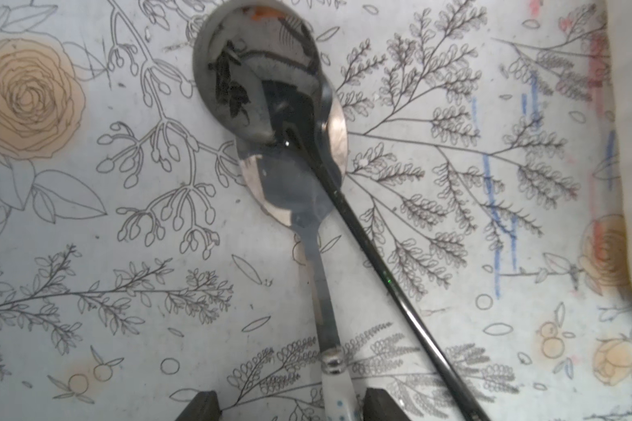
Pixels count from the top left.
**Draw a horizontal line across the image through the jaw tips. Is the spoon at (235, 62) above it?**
yes

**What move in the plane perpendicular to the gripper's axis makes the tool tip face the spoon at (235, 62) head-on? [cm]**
left by 1.7 and up by 9.7

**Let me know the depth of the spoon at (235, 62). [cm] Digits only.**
8.8

